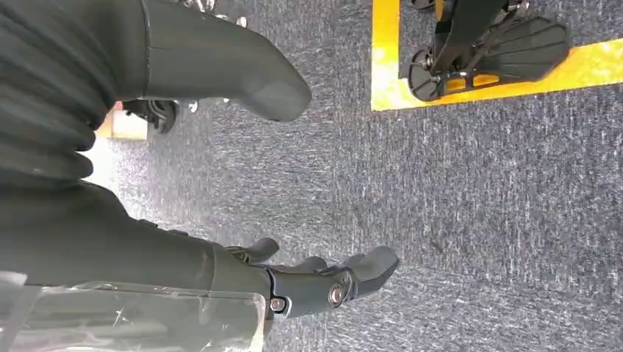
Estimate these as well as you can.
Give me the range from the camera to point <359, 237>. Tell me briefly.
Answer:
The picture puts point <359, 237> at a depth of 27.3 inches.
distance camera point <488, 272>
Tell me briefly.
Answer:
In camera coordinates, point <488, 272> has a depth of 21.0 inches.
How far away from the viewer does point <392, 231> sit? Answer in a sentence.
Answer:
The estimated depth of point <392, 231> from the camera is 25.4 inches.
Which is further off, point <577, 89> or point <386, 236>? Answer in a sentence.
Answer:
Of the two, point <577, 89> and point <386, 236>, the farther is point <386, 236>.
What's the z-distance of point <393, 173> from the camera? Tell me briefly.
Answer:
Along the camera's viewing axis, point <393, 173> is 25.3 inches out.
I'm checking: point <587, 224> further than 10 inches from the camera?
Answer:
Yes
